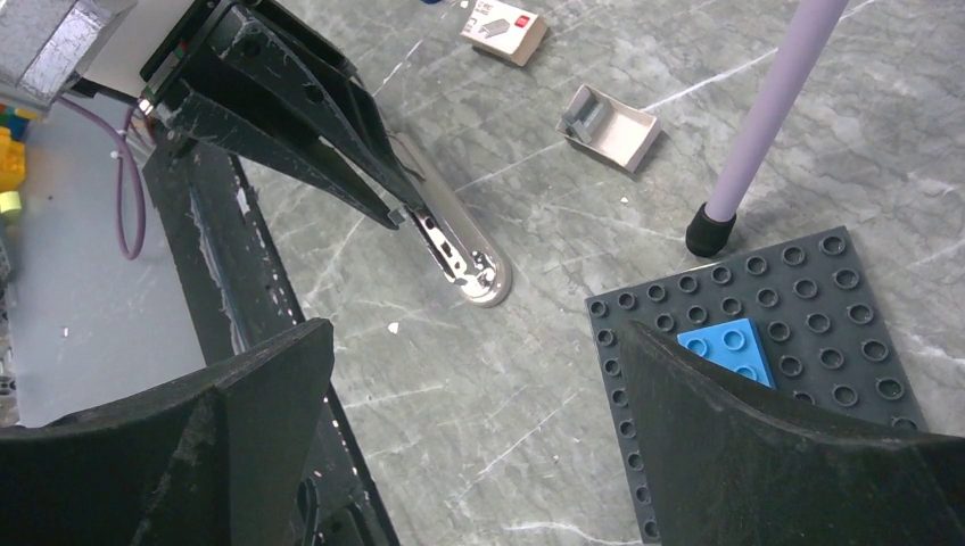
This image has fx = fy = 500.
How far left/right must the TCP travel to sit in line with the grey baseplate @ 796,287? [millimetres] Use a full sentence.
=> The off-center distance of the grey baseplate @ 796,287 from the gripper centerline is 145 millimetres to the right.
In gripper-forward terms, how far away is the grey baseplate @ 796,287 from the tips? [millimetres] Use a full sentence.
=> The approach-axis offset between the TCP and the grey baseplate @ 796,287 is 58 millimetres.
